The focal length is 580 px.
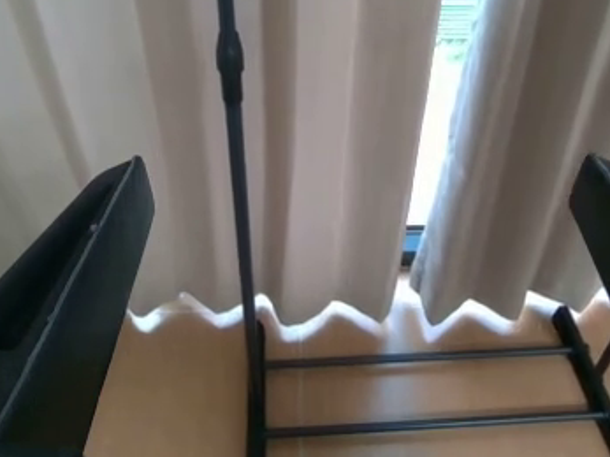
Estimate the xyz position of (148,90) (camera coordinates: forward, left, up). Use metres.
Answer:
(1.014, 0.275, 0.245)

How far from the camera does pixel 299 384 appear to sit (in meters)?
1.318

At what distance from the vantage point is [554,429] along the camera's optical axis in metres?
1.231

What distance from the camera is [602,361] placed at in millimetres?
1232

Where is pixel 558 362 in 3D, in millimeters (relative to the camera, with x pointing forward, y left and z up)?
(1346, -594, -315)

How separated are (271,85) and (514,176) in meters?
0.528

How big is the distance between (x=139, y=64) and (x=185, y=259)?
1.635 ft

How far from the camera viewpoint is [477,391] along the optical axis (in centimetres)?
129.6

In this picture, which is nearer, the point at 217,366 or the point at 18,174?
the point at 18,174

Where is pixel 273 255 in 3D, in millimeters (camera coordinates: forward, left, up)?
(1245, 67, -56)

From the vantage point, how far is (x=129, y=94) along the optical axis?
3.308 ft

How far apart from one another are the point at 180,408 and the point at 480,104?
0.892m

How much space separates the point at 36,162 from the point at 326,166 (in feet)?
1.836

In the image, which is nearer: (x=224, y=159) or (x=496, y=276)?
(x=224, y=159)

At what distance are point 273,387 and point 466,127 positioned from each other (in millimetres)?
711

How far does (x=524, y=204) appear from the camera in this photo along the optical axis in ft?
3.840

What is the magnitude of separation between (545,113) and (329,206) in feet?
1.483

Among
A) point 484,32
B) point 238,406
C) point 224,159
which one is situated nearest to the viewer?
point 484,32

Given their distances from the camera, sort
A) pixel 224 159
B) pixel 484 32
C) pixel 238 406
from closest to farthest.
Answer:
pixel 484 32 < pixel 224 159 < pixel 238 406

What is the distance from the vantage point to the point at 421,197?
1.285 metres

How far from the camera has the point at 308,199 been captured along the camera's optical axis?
3.733ft

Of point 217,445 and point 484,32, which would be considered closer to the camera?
point 484,32

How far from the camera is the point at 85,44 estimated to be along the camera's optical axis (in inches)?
36.34
